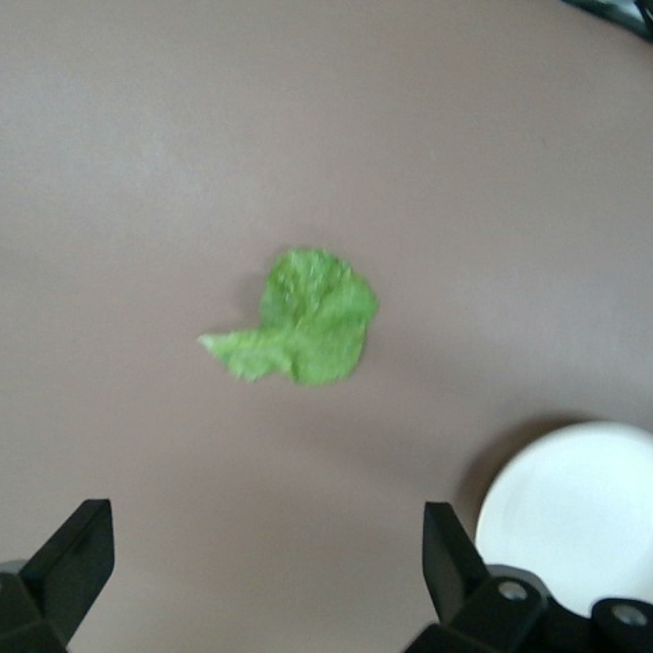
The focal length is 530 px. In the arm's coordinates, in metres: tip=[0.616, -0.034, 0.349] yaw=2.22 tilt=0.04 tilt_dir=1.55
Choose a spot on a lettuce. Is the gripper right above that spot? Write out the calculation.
Lettuce: pixel (306, 321)
Spot straight below the gripper: (280, 357)
Gap right in the picture ≈ 0.026 m
Gap up in the picture ≈ 0.034 m
Picture right, in the arm's axes = (cos(yaw), sin(yaw)) = (cos(2.22), sin(2.22)) = (-0.605, 0.797)
Picture up, in the arm's axes = (-sin(yaw), cos(yaw)) = (-0.797, -0.605)
Move = gap right × picture right + gap up × picture up = 0.026 × (-0.605, 0.797) + 0.034 × (-0.797, -0.605) = (-0.043, 0.000) m
Goal = tip + move = (0.616, -0.034) + (-0.043, 0.000) = (0.573, -0.034) m
Distance to move = √((-0.043)² + 0.000²) = 0.043 m
Lined up (within 0.02 m)? 0.043 ≥ 0.02, so no
